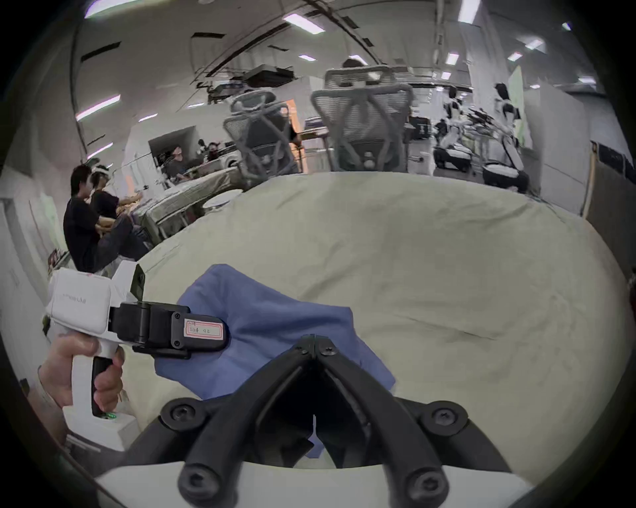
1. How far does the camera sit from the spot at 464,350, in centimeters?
16.7 centimeters.
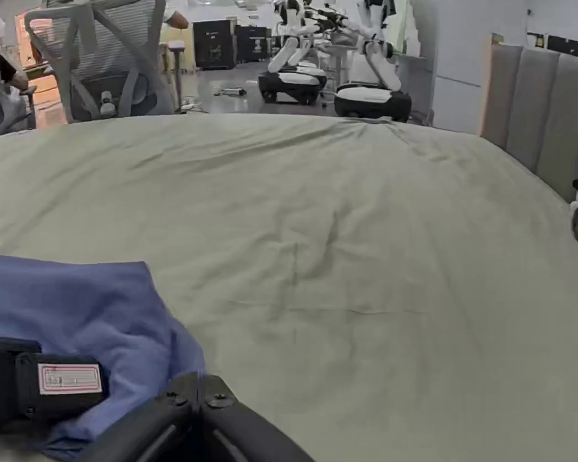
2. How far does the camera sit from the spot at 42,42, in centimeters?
72.1 centimeters.
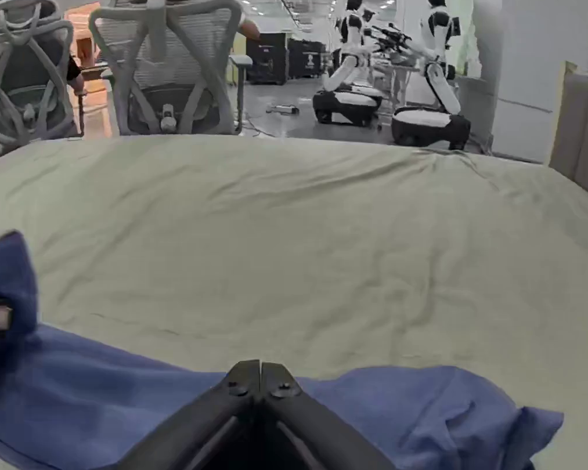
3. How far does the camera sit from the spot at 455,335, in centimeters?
31.4 centimeters.
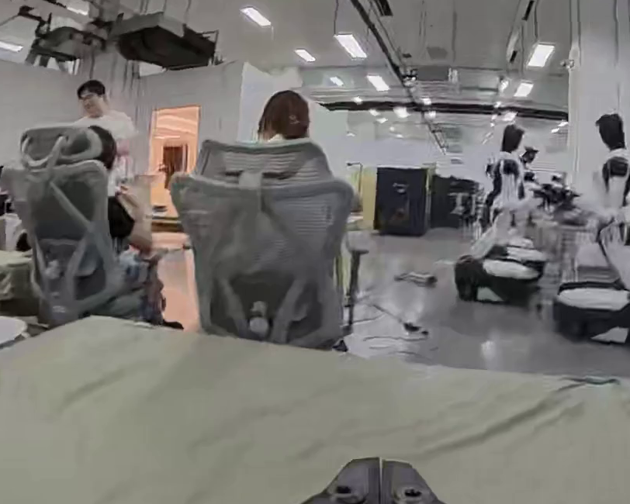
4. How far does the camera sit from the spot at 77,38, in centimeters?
626.7 centimeters.
